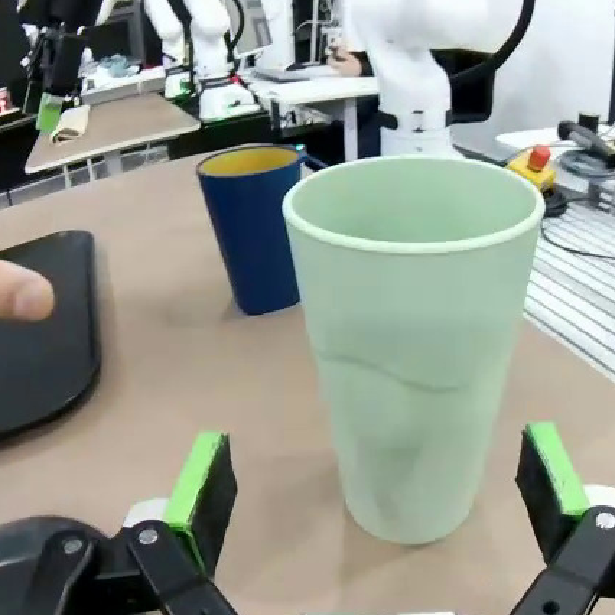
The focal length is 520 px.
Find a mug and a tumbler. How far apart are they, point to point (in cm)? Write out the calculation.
Mug: pixel (254, 236), depth: about 36.6 cm
Tumbler: pixel (413, 358), depth: about 15.8 cm
Difference across the image: about 11.6 cm
Depth difference = 36.6 - 15.8 = 20.8 cm
Distance = sqrt(difference across the image^2 + depth difference^2) = sqrt(11.6^2 + 20.8^2) = 23.8 cm
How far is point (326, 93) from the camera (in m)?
1.867
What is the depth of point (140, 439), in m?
0.290
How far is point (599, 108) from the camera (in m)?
2.563
